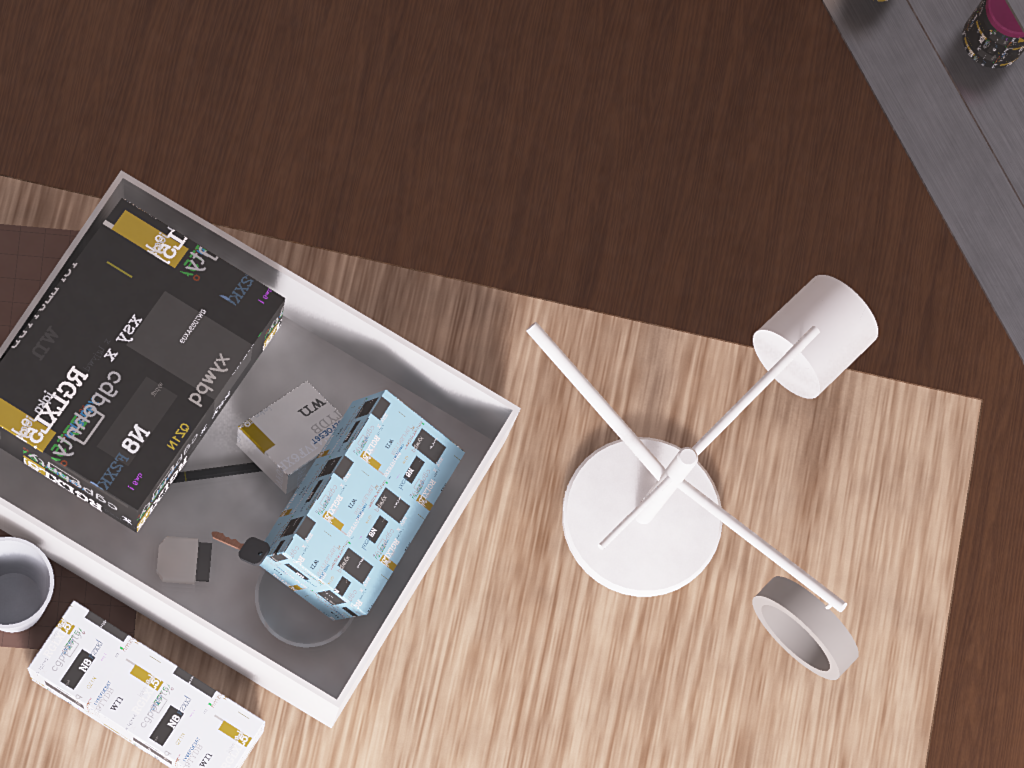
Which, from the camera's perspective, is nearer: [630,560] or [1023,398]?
[630,560]

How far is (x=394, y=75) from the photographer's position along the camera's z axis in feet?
11.207

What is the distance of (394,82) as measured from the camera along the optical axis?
11.199ft

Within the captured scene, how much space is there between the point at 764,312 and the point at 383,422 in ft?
4.094

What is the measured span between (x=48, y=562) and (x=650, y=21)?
154.6cm

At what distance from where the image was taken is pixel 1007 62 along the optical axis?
323.7cm

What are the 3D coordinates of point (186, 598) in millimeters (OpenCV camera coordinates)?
(-283, 187, 2277)

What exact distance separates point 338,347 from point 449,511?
0.179 m

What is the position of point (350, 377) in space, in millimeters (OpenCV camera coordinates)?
(-145, -6, 2347)

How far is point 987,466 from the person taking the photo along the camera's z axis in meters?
3.370

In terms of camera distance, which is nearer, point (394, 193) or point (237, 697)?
point (237, 697)

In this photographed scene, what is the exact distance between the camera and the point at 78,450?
7.028 ft

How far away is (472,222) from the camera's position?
132.87 inches

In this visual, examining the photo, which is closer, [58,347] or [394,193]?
[58,347]

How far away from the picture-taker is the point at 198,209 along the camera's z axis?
3336 mm

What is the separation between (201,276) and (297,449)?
17.6 cm

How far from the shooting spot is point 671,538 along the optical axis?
2333mm
